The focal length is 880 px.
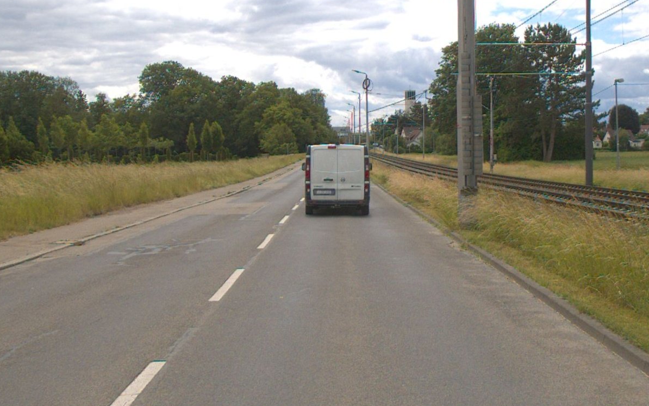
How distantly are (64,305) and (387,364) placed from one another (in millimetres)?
4806

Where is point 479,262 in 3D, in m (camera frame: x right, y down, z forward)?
(2.45, 0.89, 13.80)

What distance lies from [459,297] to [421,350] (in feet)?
9.76

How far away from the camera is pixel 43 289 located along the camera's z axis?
1153 cm

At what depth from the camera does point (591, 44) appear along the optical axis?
1930 inches

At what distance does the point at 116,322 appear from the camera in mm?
8957

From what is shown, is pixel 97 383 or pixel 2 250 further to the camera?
pixel 2 250

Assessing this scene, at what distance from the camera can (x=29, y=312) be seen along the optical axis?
9.66m

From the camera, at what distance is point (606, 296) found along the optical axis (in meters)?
9.26

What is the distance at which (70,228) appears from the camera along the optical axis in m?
21.7

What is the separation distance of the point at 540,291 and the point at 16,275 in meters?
7.79

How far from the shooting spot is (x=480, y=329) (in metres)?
8.43

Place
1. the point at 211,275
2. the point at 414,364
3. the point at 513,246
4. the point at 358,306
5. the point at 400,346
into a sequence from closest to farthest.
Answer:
the point at 414,364, the point at 400,346, the point at 358,306, the point at 211,275, the point at 513,246

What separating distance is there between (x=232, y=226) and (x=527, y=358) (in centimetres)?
1548

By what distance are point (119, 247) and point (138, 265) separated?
3.32m

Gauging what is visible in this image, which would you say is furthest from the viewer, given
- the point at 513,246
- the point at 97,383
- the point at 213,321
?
the point at 513,246

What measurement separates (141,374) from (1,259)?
9175 mm

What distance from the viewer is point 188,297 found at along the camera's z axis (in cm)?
1042

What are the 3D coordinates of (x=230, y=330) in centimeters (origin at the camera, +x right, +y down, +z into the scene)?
(-88, 114, 837)

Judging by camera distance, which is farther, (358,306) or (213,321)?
(358,306)

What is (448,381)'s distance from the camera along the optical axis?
6.48 m

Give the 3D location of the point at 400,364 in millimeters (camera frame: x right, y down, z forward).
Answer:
(597, 1196, 6874)
